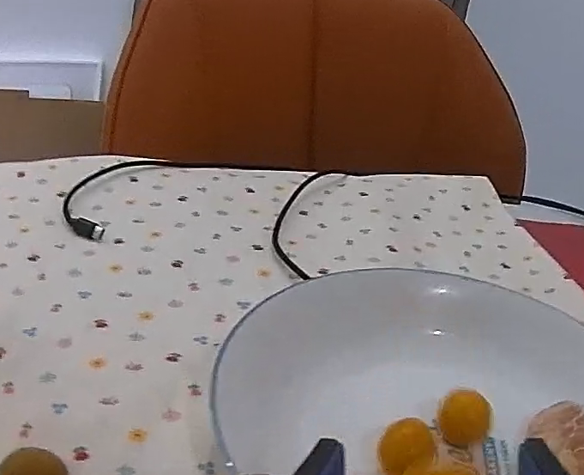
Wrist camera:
Depth estimate for the plate @ (287, 348), please. (Unit: centimeters) Digits only. 27.3
How far from the camera would you say point (560, 72) is, in centimeters? Digits only. 123.9
Between point (486, 380) and point (232, 268), which is at greater depth? point (232, 268)
Find the depth of point (535, 353). (Unit: centimeters) Digits only. 29.7
Looking at this photo, what's the depth of point (437, 247), in centimeters? Digits only. 43.9
What's the range from the camera to point (18, 95), in centimeters? Digits only. 146.9
How far does the camera sit from point (311, 52), in centimeters? Digits only. 64.7
